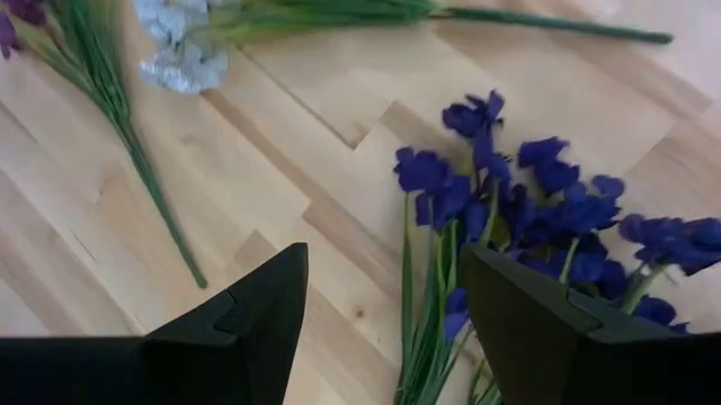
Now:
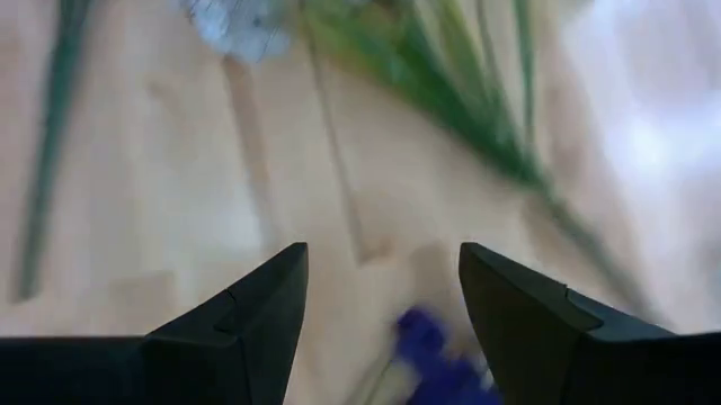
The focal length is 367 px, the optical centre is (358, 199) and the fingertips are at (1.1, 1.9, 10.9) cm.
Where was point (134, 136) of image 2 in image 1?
[193, 172]
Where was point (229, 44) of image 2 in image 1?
[198, 84]
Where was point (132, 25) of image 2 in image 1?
[146, 110]
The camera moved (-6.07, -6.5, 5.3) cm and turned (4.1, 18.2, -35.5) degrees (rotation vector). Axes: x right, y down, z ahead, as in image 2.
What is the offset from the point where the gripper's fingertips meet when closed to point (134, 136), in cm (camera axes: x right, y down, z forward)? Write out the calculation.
Same point in image 1: (193, 172)
Lens distortion: small
With the camera's turn undone = (193, 172) rotated by (-4.1, -18.2, 35.5) degrees = (88, 46)
Parallax in y = 46 - 136 = -90 px
Pixels from centre = 46 - 199 = -153 px
Depth = (focal length * move down - pixels from centre * move ahead) / parallax = (367 * (-6.5) - (-153) * 5.3) / (-90) = (-2385.5 - (-810.9)) / (-90) = -1574.6 / (-90) = 17.5 cm
Right of the camera: about -10.8 cm
Down from the camera: about -3.1 cm
Offset = (right, down, depth) - fingertips = (-10.8, -3.1, 17.5) - (1.1, 1.9, 10.9) = (-11.9, -5.0, 6.6) cm
Would closing now pinch that exact spot? no
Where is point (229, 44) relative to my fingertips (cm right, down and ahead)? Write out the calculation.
Same point in image 1: (198, 84)
Lens distortion: small
With the camera's turn undone = (198, 84) rotated by (-4.1, -18.2, 35.5) degrees = (161, -25)
Parallax in y = -25 - 44 = -69 px
Pixels from centre = -25 - 199 = -224 px
Depth = (focal length * move down - pixels from centre * move ahead) / parallax = (367 * (-6.5) - (-224) * 5.3) / (-69) = (-2385.5 - (-1187.2)) / (-69) = -1198.3 / (-69) = 17.4 cm
Right of the camera = (x - centre x) * depth / focal length = (229 - 358) * 17.4 / 367 = -6.1 cm
Down from the camera = (y - centre y) * depth / focal length = (44 - 199) * 17.4 / 367 = -7.3 cm
Offset = (right, down, depth) - fingertips = (-6.1, -7.3, 17.4) - (1.1, 1.9, 10.9) = (-7.2, -9.2, 6.5) cm
Would closing now pinch that exact spot? no
